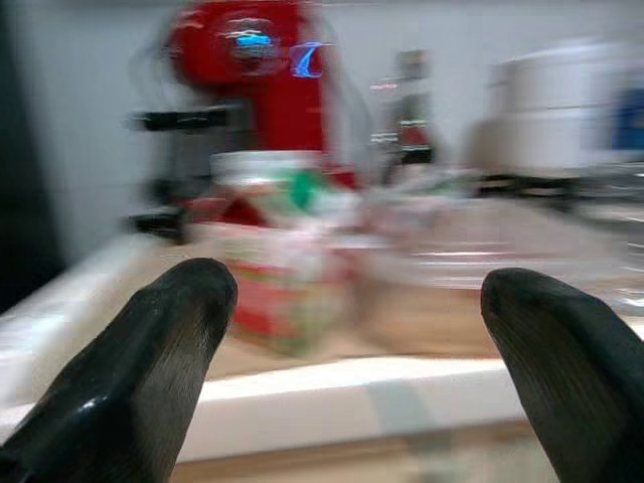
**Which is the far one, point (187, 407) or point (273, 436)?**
point (273, 436)

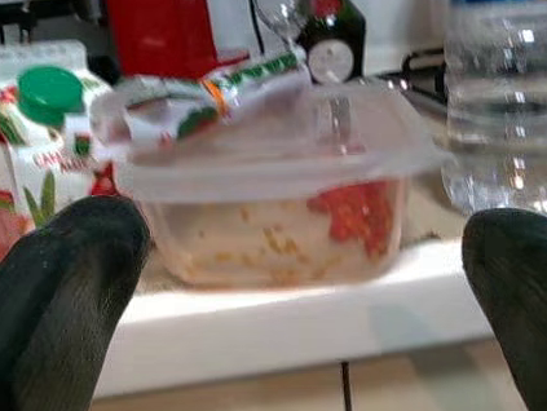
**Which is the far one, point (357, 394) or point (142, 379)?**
point (357, 394)

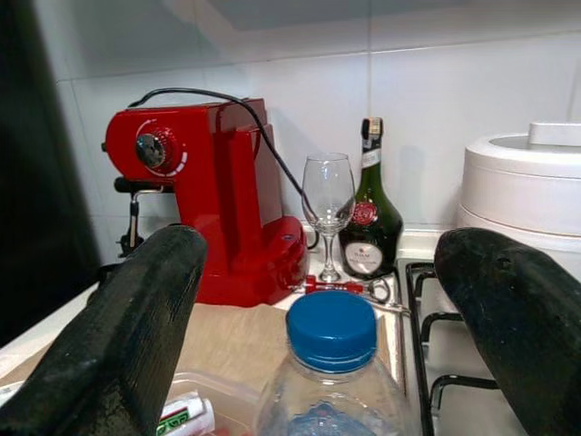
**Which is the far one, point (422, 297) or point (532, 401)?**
point (422, 297)

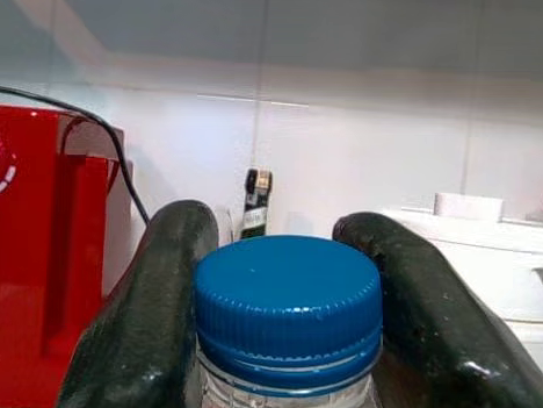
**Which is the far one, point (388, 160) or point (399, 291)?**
point (388, 160)

